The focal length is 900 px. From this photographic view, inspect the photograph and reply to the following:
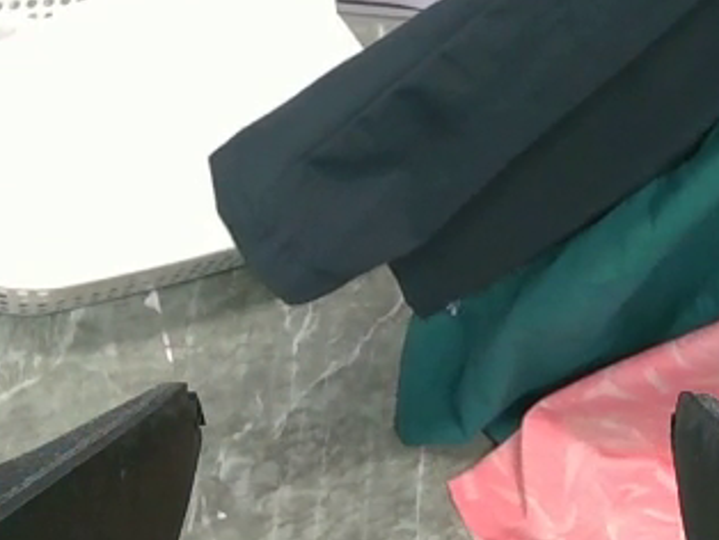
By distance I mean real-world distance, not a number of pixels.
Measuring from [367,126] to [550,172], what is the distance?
84mm

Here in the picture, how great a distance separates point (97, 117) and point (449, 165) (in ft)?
1.246

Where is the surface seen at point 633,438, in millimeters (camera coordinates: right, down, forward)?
(175, 108, 555)

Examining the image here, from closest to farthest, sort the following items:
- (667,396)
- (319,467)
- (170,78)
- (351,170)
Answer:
(351,170), (667,396), (319,467), (170,78)

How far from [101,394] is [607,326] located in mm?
331

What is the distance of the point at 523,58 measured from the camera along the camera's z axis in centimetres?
32.8

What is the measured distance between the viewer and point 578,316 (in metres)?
0.520

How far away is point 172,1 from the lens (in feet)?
2.314

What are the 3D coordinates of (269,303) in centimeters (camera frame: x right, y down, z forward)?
(-6.6, 2.6, 69.1)

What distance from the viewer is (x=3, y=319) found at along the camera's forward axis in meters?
0.612

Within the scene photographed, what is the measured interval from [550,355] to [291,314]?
0.220m

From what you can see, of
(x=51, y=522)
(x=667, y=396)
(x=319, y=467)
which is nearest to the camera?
(x=51, y=522)

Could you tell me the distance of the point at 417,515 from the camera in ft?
2.104

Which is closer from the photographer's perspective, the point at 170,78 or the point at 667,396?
the point at 667,396

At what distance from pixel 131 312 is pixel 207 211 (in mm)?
88

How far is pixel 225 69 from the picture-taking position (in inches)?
27.59

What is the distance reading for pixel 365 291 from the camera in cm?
72.8

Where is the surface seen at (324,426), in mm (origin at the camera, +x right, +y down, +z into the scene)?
(-24, 114, 652)

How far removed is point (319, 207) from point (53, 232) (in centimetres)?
31.2

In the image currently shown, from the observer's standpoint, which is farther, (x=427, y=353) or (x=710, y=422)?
(x=427, y=353)

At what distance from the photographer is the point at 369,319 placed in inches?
28.21

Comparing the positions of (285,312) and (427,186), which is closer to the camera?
(427,186)

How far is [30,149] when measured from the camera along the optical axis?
2.062ft
